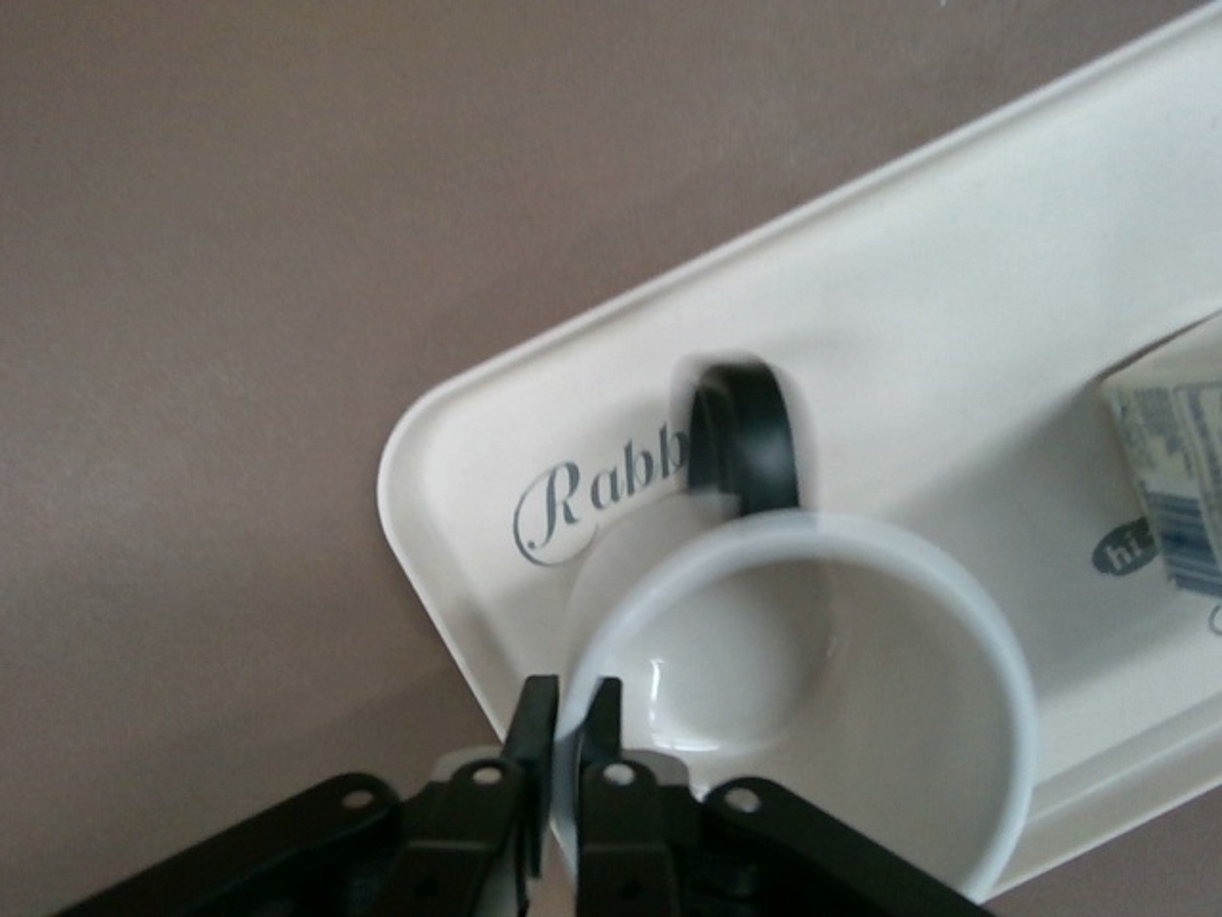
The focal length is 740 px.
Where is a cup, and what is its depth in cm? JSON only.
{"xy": [821, 654], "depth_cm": 21.2}
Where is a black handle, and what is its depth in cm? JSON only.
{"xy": [739, 430], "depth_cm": 15.1}
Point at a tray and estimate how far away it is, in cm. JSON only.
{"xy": [944, 306], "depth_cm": 21.8}
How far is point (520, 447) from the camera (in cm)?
21.4
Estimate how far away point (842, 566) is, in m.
0.20
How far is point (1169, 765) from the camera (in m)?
0.24
